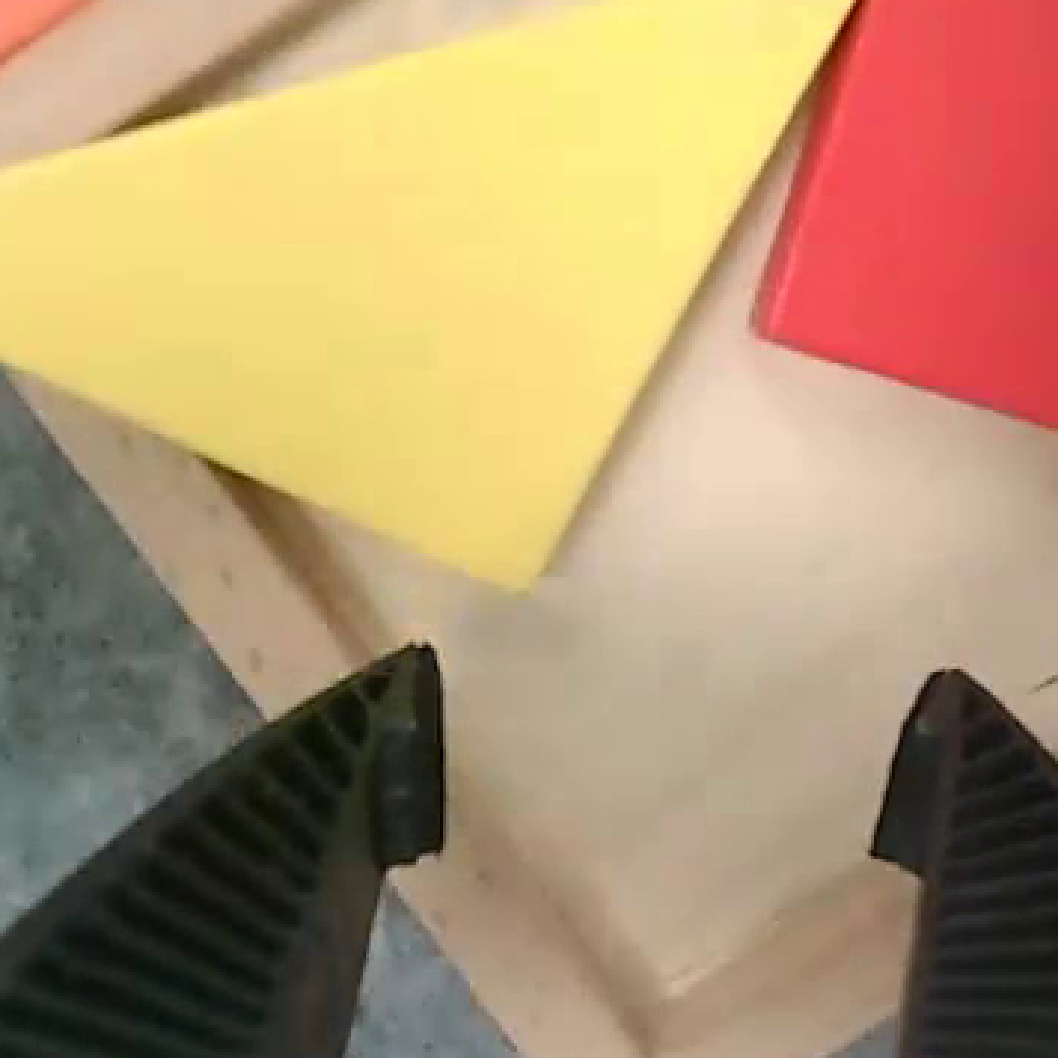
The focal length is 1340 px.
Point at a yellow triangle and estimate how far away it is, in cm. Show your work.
Pixel: (372, 248)
Edge pixels: (324, 80), (464, 572)
Apparent span = √((464 − 324)² + (572 − 80)²) = 512 px
Physical span ≈ 4.7 cm
Distance = focal length × physical span / apparent span = 1340 × 4.7 / 512 = 12.3 cm
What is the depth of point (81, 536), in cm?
13.3
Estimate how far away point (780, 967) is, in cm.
14.4
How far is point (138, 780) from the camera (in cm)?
13.7
